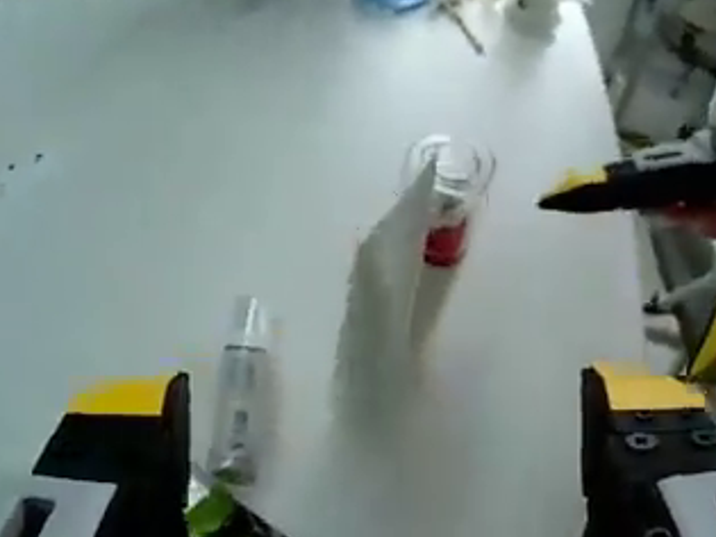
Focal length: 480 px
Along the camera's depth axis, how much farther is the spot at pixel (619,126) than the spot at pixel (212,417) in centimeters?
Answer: approx. 153 cm
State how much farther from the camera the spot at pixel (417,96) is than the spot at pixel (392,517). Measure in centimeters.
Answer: approx. 29 cm
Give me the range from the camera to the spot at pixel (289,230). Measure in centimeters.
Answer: approx. 39 cm
